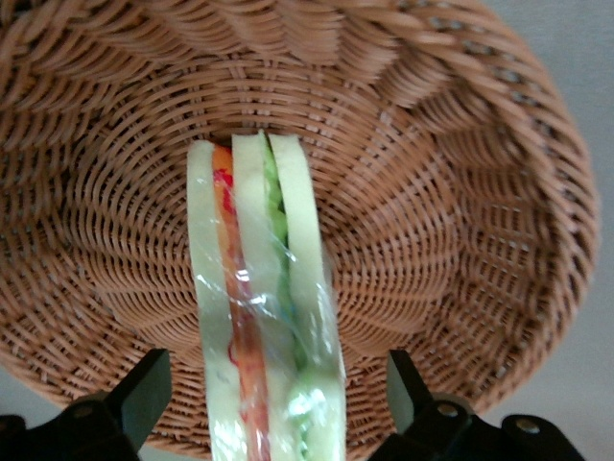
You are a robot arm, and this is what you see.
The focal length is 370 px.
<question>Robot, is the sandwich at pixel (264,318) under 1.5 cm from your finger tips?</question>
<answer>No</answer>
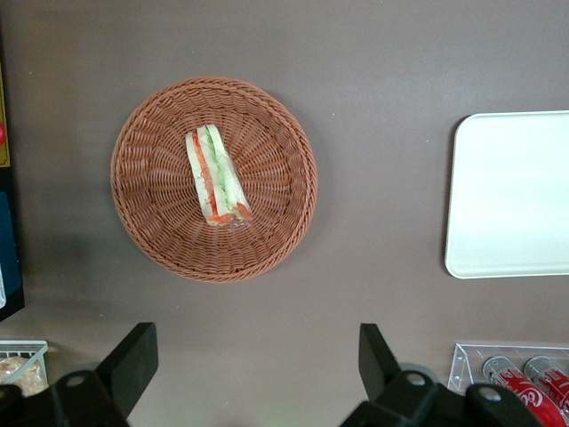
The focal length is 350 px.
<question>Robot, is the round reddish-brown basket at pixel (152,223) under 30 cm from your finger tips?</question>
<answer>No</answer>
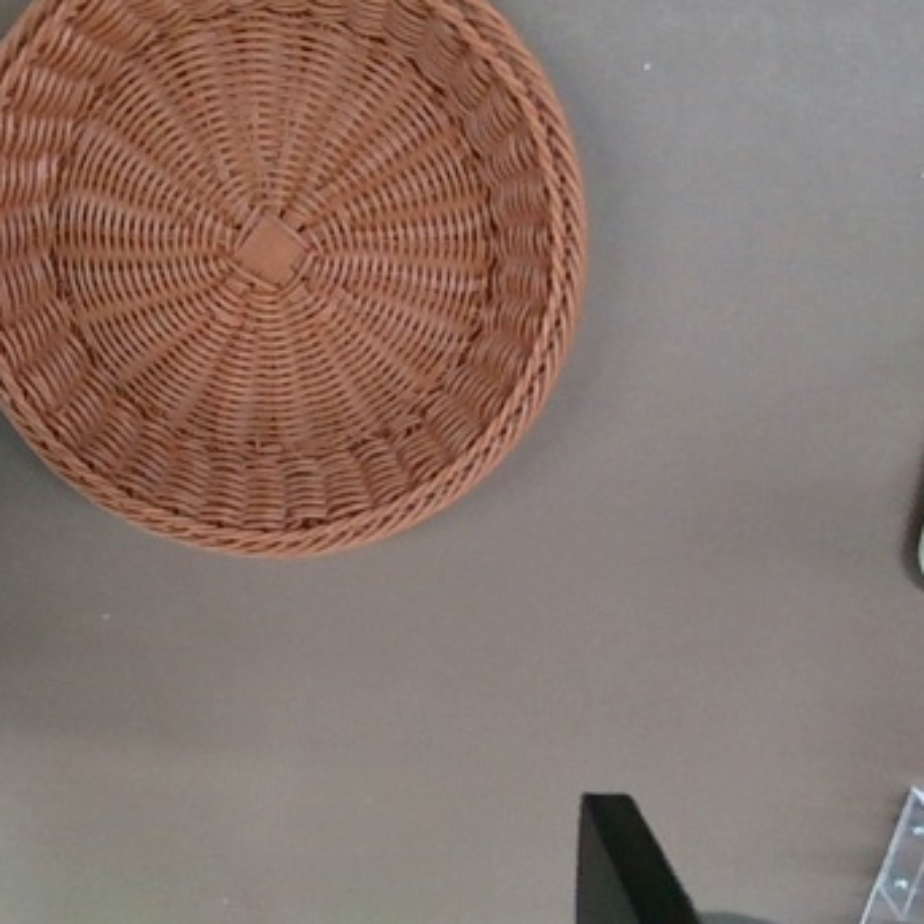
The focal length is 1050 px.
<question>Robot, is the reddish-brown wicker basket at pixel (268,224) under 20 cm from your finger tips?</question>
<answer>No</answer>
